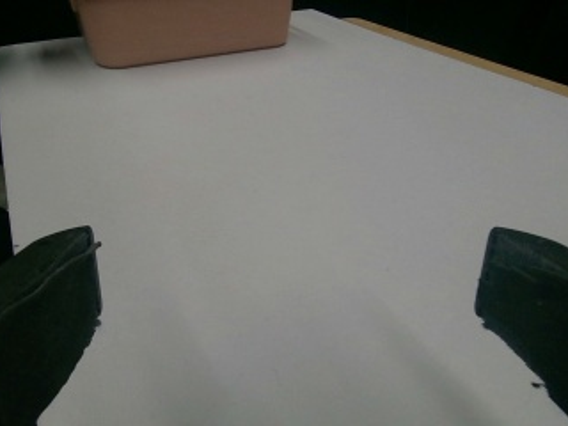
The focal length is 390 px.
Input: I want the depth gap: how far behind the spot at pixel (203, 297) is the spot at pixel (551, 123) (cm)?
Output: 18.9
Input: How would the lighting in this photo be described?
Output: Dim and somewhat uneven
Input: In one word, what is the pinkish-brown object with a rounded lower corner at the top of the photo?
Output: Bin
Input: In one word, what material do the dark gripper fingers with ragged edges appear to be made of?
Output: Rubber
